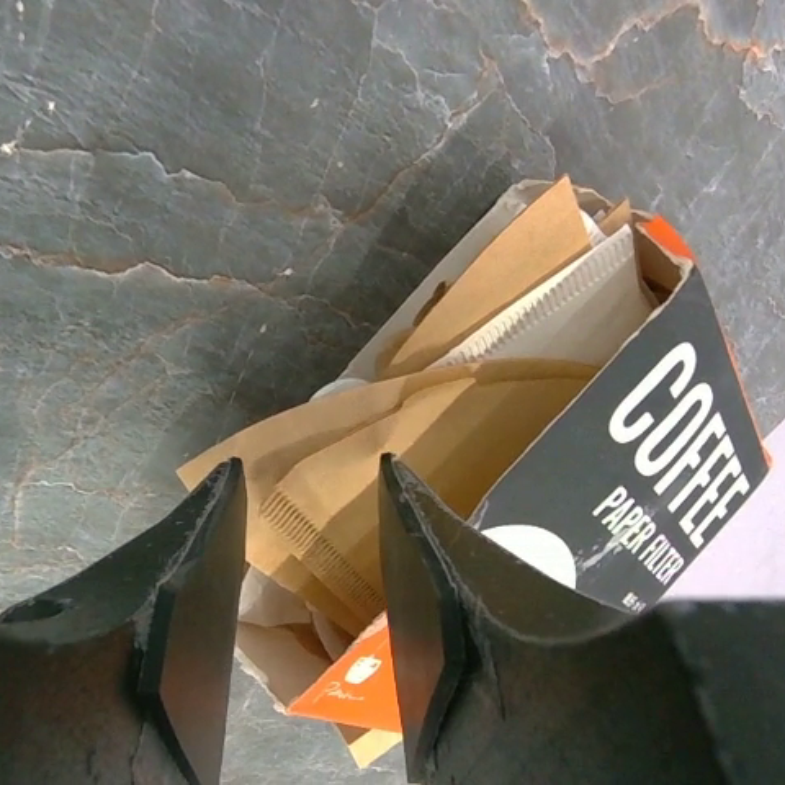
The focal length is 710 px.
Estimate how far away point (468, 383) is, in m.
0.16
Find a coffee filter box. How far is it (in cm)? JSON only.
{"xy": [540, 383], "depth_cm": 16.1}
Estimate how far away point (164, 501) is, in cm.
18.0
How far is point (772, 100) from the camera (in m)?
0.22
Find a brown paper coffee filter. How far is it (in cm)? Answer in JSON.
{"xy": [458, 432], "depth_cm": 15.8}
